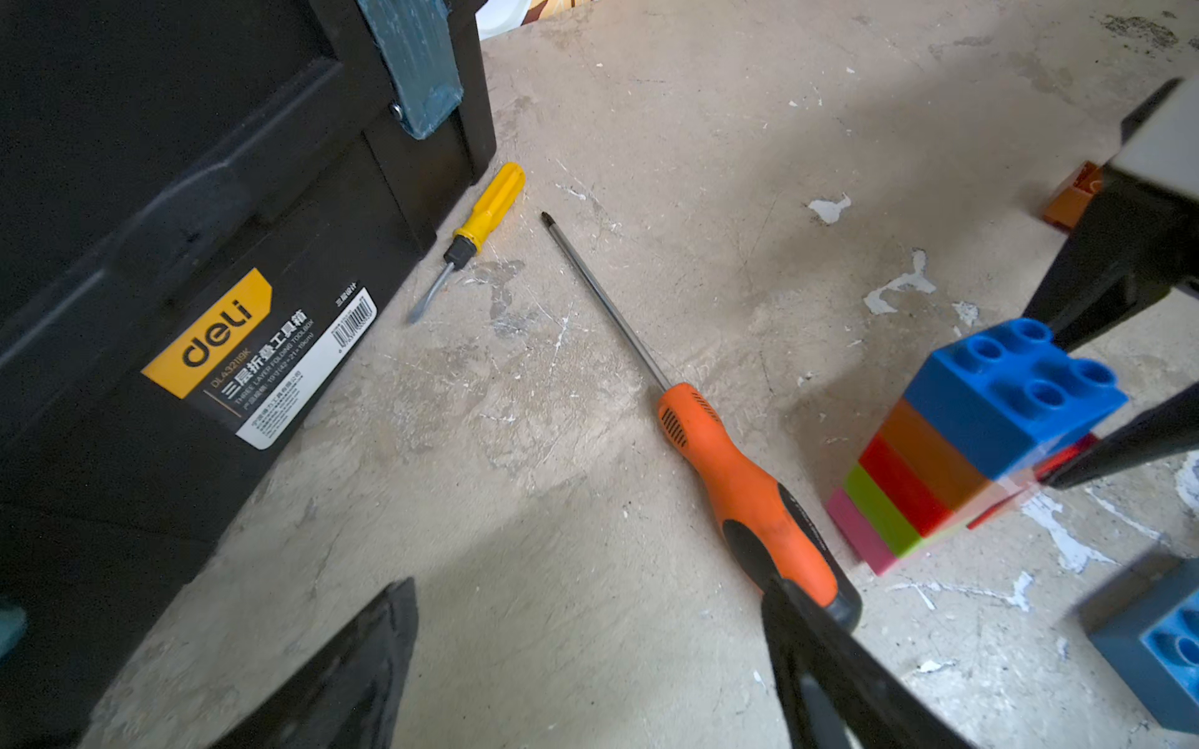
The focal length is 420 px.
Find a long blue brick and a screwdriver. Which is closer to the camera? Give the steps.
Long blue brick: at (1001, 391), depth: about 11.1 cm
Screwdriver: at (501, 193), depth: about 27.3 cm
Compare the depths: 11.1 < 27.3
Closer to the camera: long blue brick
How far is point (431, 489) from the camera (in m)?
0.201
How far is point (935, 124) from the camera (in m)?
0.318
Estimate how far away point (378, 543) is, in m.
0.190
